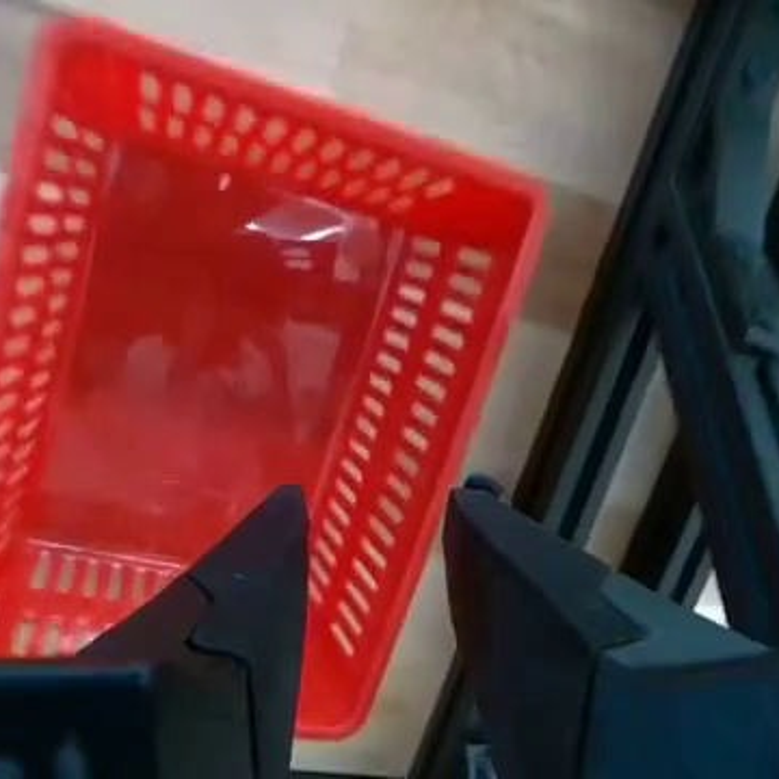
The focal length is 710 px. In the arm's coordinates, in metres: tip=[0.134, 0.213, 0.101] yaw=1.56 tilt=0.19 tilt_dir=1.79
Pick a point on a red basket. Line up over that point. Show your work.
Red basket: pixel (236, 371)
Where the gripper would land: (280, 334)
Error right in the image: about -0.014 m
Error up in the image: about -0.010 m
Image right, in the arm's axes = (cos(yaw), sin(yaw)) = (cos(1.56), sin(1.56)) = (0.011, 1.000)
Image up, in the arm's axes = (-sin(yaw), cos(yaw)) = (-1.000, 0.011)
Move = error right * image right + error up * image up = -0.014 * (0.011, 1.000) + (-0.010) * (-1.000, 0.011) = (0.010, -0.014) m
Target = tip + move = (0.134, 0.213) + (0.010, -0.014) = (0.144, 0.199) m
Distance to move = sqrt(0.010^2 + (-0.014)^2) = 0.017 m
Lined up to begin with (within 0.02 m)? 0.017 < 0.02, so yes
